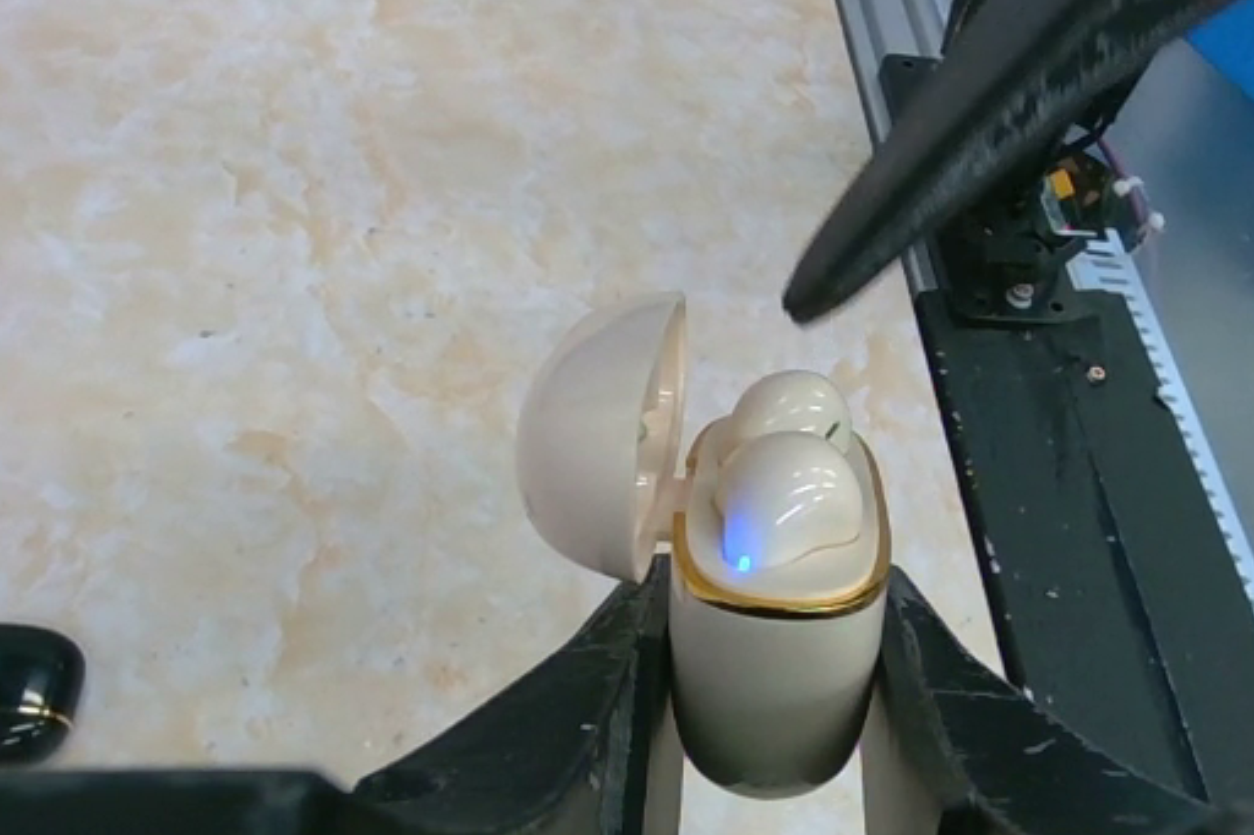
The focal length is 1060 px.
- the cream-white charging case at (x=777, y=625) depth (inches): 4
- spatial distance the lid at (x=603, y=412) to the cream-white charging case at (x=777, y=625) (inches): 1
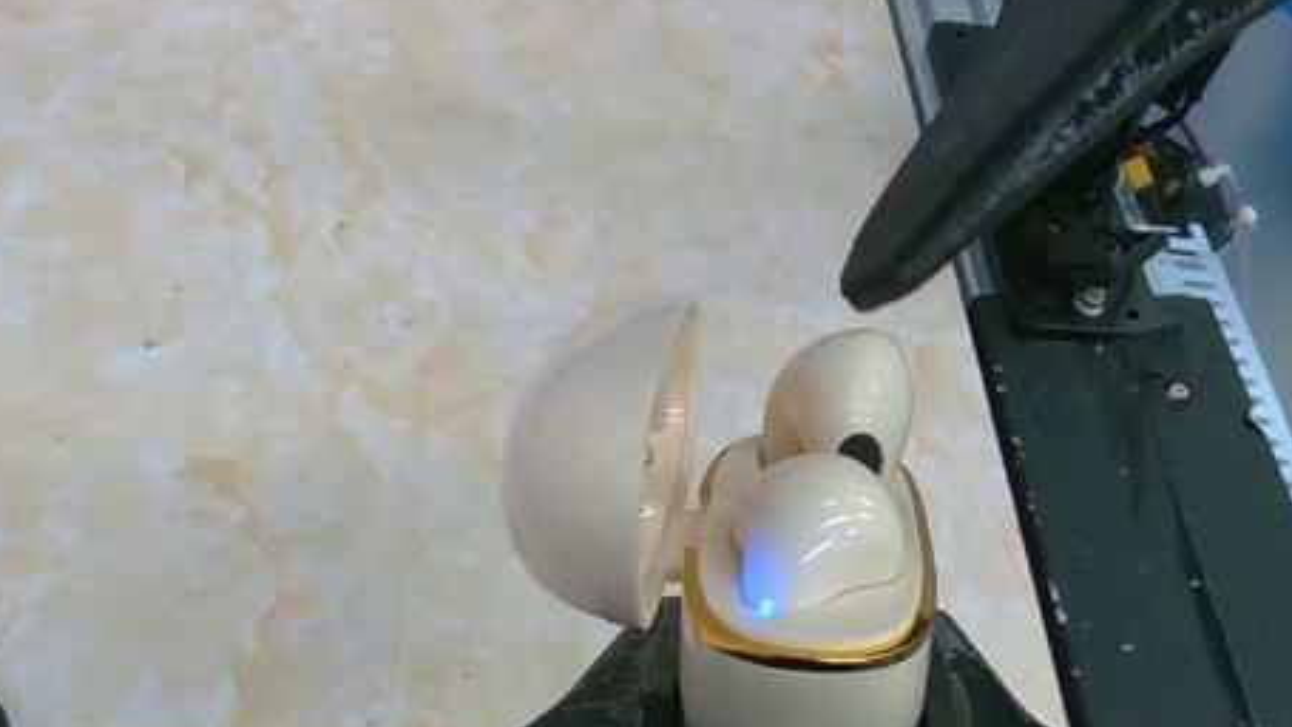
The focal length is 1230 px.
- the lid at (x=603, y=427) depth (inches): 4
